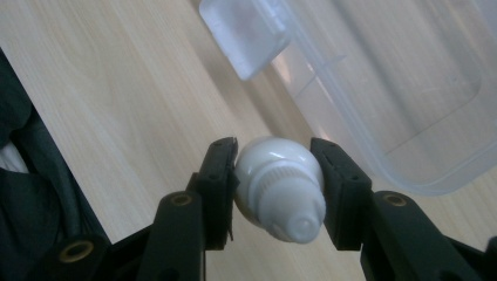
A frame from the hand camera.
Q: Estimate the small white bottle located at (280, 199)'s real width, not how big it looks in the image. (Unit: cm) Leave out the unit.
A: 2.8
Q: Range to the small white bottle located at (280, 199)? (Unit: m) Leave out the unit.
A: 0.069
